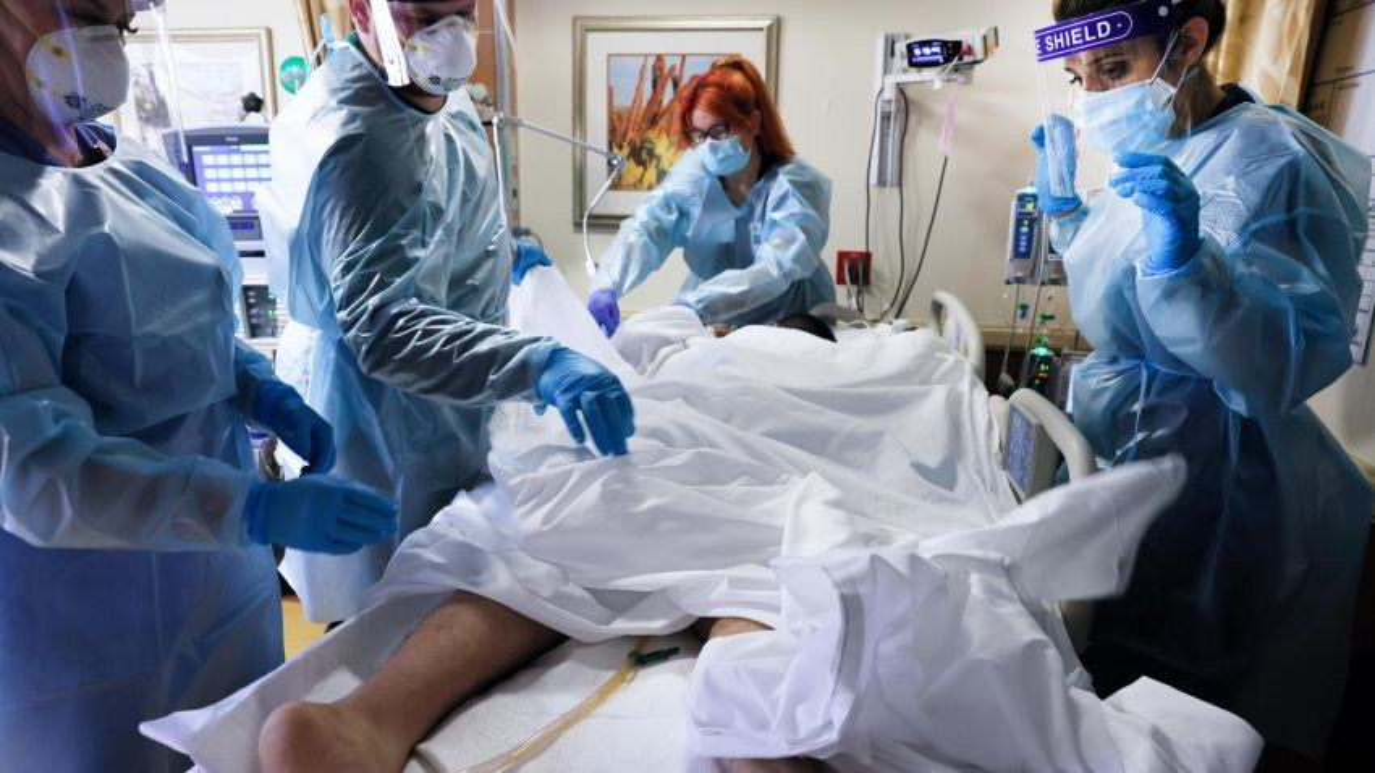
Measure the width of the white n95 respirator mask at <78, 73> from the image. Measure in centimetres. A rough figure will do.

~12 centimetres.

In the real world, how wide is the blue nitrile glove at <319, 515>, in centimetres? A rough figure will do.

~10 centimetres.

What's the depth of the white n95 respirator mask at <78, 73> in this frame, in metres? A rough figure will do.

~1.20 metres.

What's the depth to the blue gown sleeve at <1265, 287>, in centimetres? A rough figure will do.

~164 centimetres.

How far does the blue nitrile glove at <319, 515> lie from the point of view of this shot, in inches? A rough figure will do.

~48 inches.

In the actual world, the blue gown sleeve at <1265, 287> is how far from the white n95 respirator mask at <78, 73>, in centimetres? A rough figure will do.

~177 centimetres.

